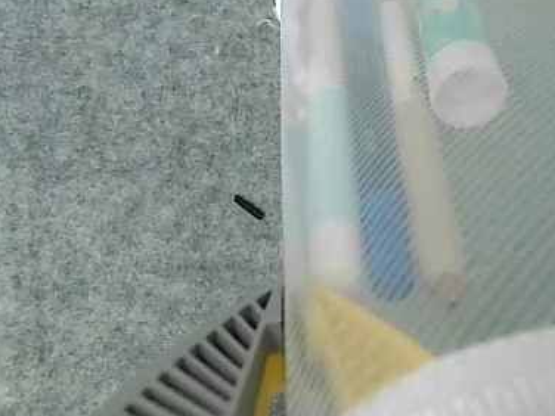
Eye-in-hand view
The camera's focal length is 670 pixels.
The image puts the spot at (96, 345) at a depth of 25.8 cm.
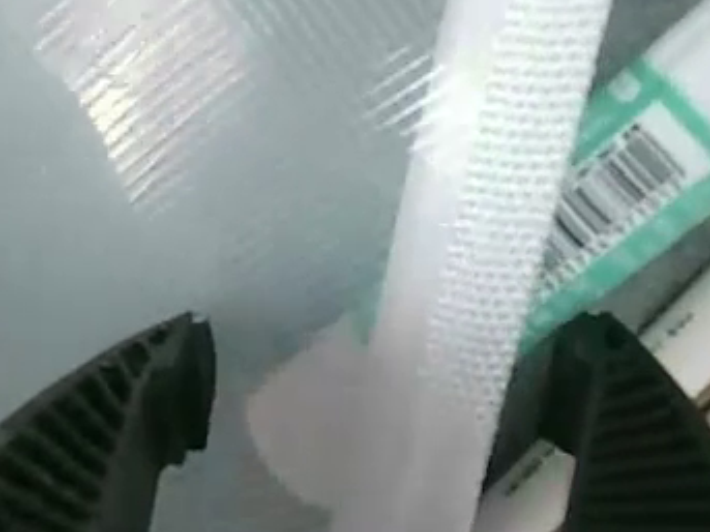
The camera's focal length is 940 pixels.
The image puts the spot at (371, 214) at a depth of 13.1 cm.
